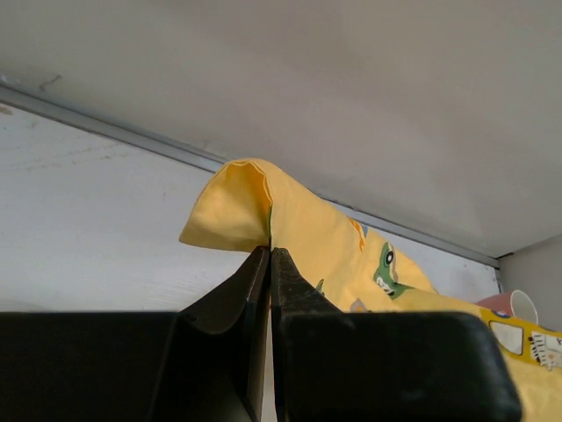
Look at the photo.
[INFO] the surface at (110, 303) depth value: 432 mm.
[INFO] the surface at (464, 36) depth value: 366 mm.
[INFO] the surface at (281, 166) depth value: 608 mm.
